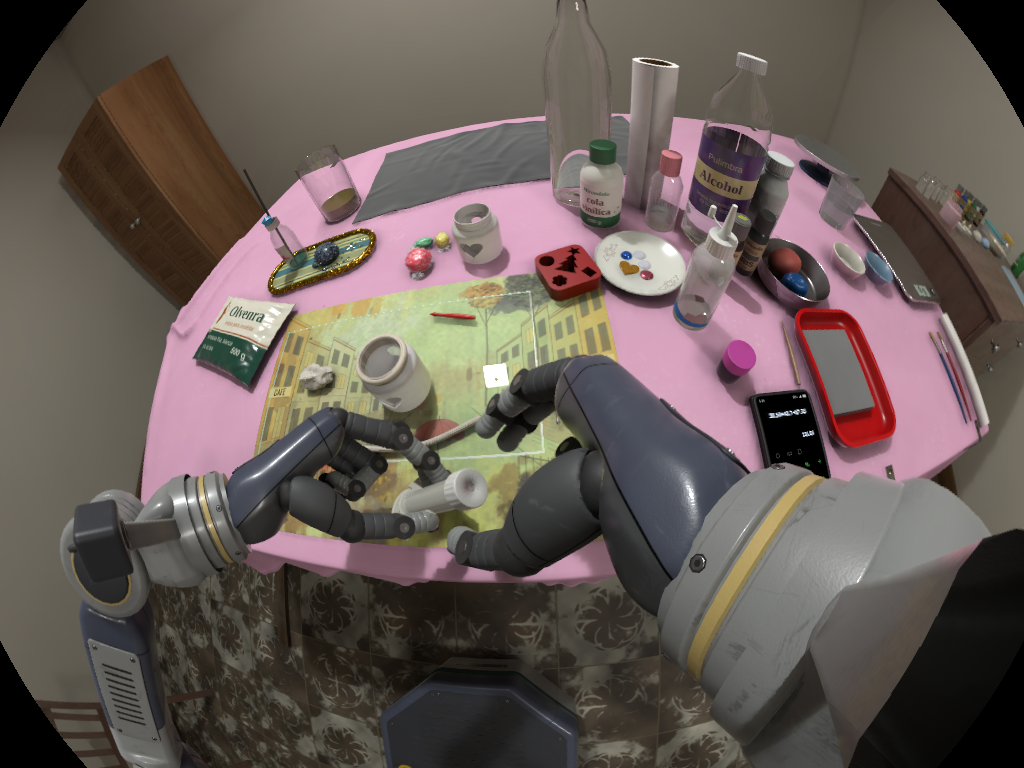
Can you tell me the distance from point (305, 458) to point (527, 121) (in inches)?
31.25

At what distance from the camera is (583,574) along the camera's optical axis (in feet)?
0.804

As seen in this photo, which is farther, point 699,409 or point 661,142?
point 661,142

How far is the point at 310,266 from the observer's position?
467mm

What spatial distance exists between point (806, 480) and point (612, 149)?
390 mm

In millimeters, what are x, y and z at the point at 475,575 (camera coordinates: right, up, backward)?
(-30, -159, -255)

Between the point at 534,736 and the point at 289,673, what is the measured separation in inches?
37.89

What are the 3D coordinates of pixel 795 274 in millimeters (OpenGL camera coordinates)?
(349, 135, -309)

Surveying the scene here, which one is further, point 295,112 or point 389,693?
point 295,112

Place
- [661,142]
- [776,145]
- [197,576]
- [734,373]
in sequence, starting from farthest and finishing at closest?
[776,145], [661,142], [734,373], [197,576]

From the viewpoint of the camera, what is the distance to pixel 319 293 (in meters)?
0.437

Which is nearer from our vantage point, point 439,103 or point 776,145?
point 776,145

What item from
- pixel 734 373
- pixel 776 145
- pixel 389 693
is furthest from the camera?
pixel 389 693

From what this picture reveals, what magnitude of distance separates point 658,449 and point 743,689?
59 millimetres

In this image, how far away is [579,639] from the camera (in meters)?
0.790

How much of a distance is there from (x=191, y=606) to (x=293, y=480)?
6.127 feet

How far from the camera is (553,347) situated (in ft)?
1.117

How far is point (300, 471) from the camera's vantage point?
0.174m

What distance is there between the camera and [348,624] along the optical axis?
2.837 feet

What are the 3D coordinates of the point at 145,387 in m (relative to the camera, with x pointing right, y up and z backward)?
(-2.261, -0.022, -1.262)

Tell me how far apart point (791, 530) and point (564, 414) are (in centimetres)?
8.8

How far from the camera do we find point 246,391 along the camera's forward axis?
379 mm

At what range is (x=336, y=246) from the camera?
45.8 cm
